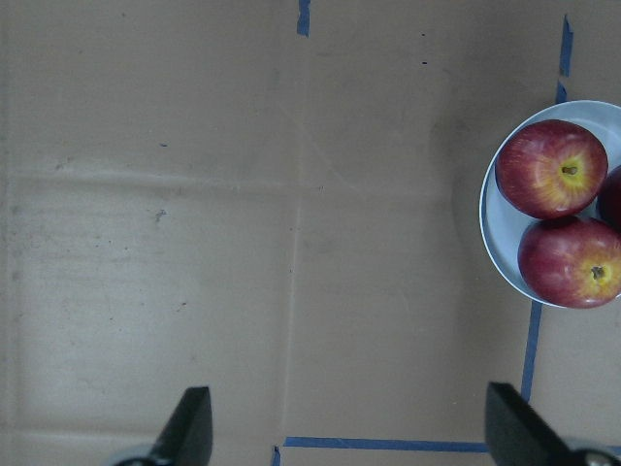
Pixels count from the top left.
To get my fingers lined up with the plate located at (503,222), which way and how far do I move sideways?
right: 0.158 m

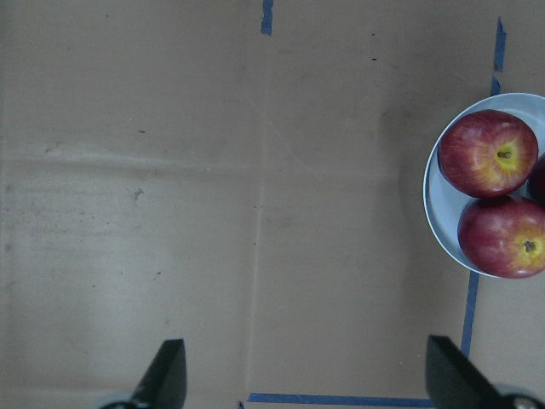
To get my fingers lined up with the plate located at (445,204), which way and how far do I move sideways?
right: 0.161 m

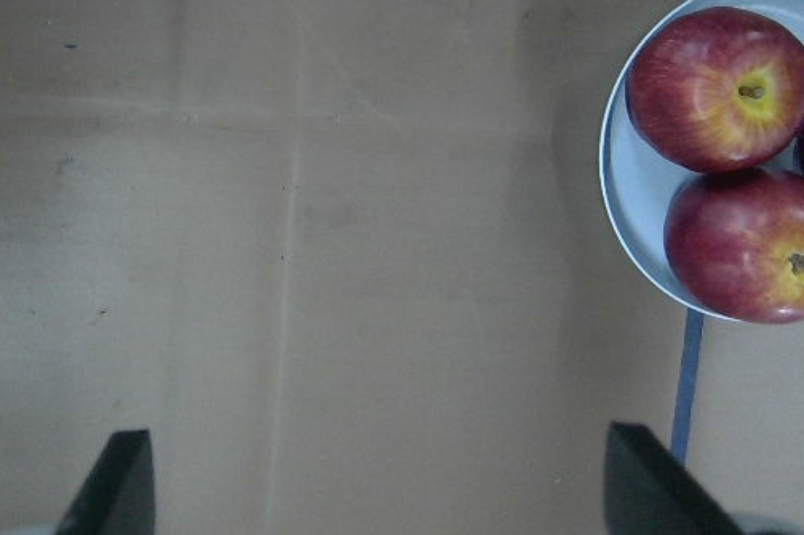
To get my fingers lined up with the plate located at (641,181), which way and how far do I move sideways?
right: 0.160 m

